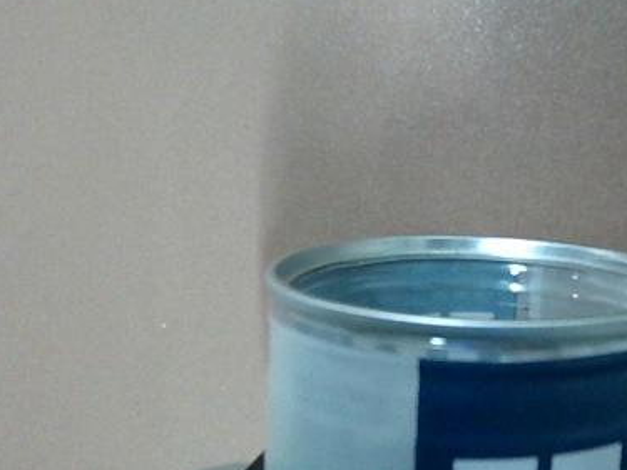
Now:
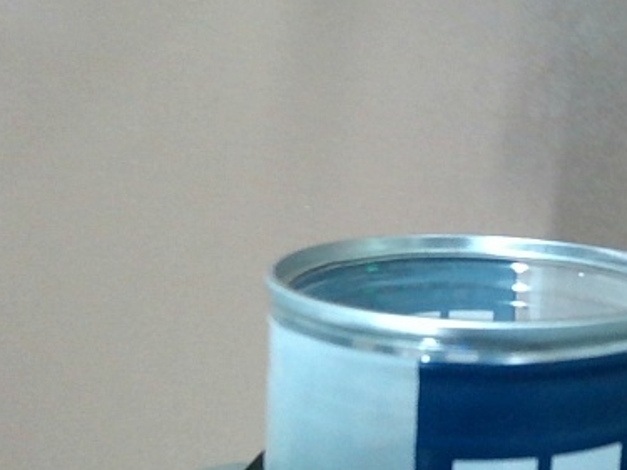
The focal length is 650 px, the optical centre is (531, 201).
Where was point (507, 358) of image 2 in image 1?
moved
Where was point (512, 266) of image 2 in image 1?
moved
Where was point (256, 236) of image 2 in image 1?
out of view
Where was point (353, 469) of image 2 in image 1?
moved
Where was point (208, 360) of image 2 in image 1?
out of view
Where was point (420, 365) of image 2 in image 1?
moved
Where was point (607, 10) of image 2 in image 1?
out of view
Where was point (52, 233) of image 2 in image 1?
out of view
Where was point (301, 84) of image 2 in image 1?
out of view
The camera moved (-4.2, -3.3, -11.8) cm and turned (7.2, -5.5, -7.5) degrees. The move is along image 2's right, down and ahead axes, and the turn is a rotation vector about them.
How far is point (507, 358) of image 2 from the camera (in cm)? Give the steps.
Same point in image 1: it moved, so can't triangulate
Estimated depth ≈ 9.7 cm
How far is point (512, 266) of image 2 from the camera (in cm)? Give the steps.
Same point in image 1: it moved, so can't triangulate
Estimated depth ≈ 17.6 cm
